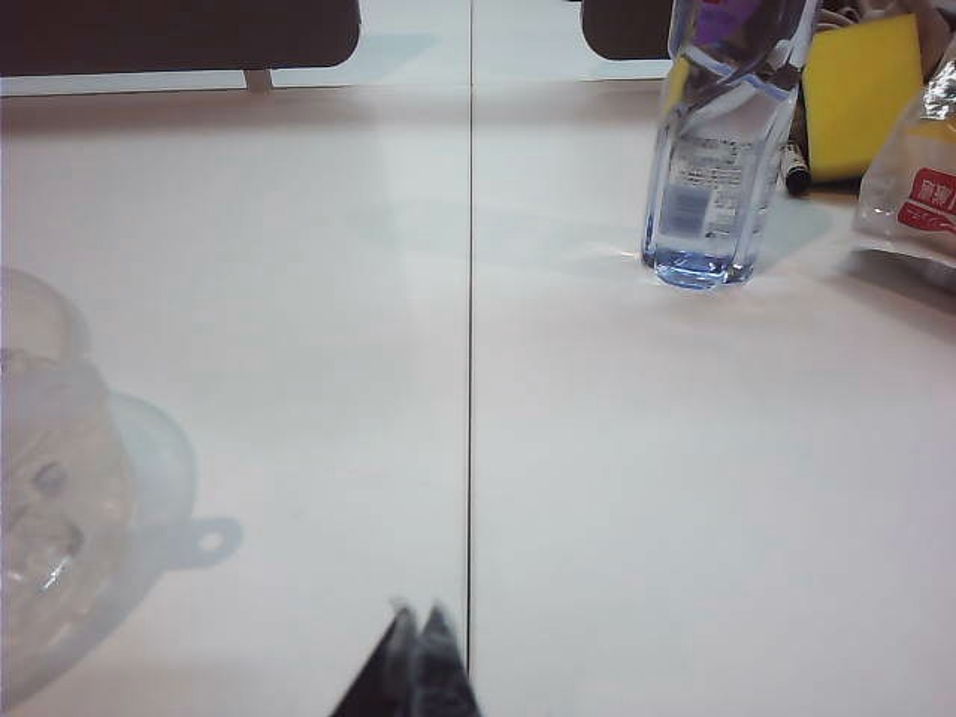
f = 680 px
If a marble started at the tub at 45,493 and rolled straight toward the left edge of the photo, would it cross the photo's centre line? Format: JSON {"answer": "no"}
Should an alarm that triggers when the red-and-white packet at 919,185 is left of the gripper in the camera view stay silent? Format: JSON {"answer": "yes"}
